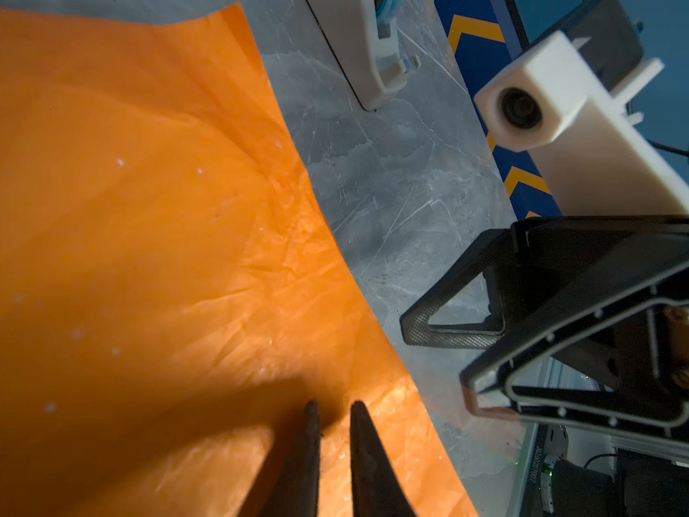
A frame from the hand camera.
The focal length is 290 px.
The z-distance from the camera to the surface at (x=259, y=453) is 8 centimeters.
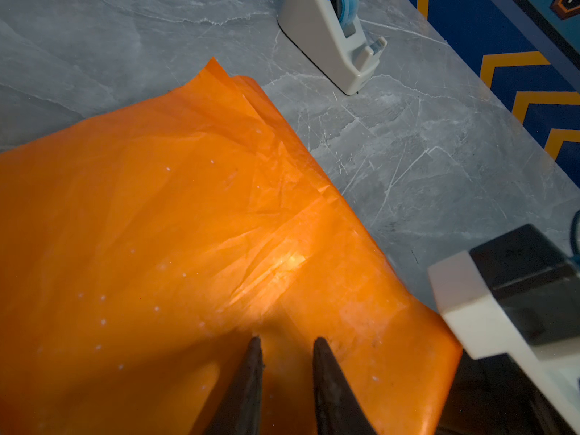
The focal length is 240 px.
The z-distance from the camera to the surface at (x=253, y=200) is 11 centimeters.
